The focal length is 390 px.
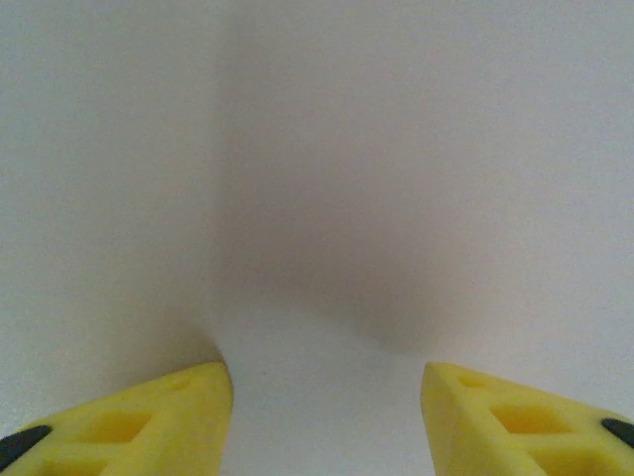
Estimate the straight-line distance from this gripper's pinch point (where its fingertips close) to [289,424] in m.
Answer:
0.017

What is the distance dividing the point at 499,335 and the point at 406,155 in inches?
2.23

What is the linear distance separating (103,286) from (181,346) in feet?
0.071

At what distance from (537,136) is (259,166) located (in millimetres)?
64

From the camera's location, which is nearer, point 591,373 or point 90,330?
point 90,330

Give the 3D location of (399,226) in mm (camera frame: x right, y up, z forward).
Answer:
(19, 2, 89)

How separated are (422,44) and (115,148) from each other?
64mm

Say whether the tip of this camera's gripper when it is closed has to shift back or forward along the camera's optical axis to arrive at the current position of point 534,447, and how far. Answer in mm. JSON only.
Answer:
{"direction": "back", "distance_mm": 35}

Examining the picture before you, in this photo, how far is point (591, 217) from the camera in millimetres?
98

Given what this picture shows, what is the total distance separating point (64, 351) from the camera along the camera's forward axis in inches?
3.30

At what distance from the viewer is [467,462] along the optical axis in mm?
67

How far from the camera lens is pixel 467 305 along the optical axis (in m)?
0.099

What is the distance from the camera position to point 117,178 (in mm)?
76

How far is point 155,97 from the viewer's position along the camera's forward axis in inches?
2.86

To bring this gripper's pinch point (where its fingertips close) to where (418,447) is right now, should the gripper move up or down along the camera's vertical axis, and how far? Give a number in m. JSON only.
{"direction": "down", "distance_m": 0.025}

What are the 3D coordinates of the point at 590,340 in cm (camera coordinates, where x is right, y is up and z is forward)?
(7.8, -3.0, 11.0)

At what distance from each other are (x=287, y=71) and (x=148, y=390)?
6.9 centimetres

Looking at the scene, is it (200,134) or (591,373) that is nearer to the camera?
(200,134)

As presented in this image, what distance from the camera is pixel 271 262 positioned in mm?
86

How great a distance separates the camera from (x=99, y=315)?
0.083 m

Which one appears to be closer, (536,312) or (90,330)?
(90,330)

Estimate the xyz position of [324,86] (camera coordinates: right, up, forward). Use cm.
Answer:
(0.1, 3.0, 7.8)

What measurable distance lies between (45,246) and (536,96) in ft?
0.357

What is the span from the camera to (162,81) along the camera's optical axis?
0.237 ft

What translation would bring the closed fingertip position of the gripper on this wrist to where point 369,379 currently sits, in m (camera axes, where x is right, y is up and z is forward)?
(0.012, -0.002, 0.007)
